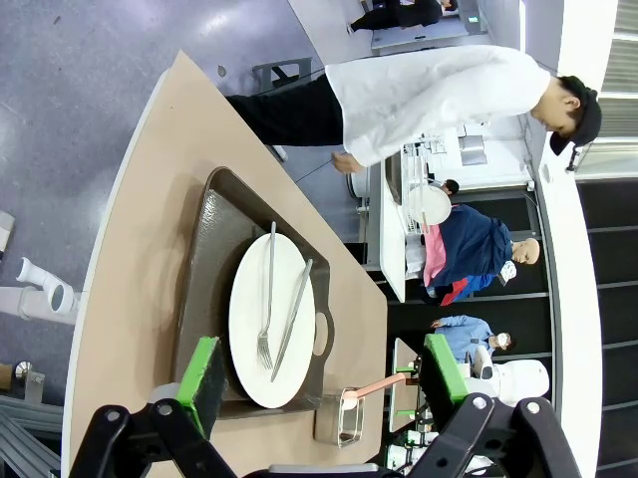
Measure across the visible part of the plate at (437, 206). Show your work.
Physical size ≈ 24.4 cm
Opposite edges: (409, 205), (451, 205)
Apparent size = 451 - 409 = 42 px
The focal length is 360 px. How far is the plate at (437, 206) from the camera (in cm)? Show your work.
Distance = focal length × physical size / apparent size = 360 × 24.4 / 42 = 209.1 cm
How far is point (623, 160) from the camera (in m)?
4.07
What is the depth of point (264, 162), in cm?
55.7
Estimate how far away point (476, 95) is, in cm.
90.1
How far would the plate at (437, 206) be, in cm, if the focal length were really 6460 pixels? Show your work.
Distance = focal length × physical size / apparent size = 6460 × 24.4 / 42 = 3753.0 cm
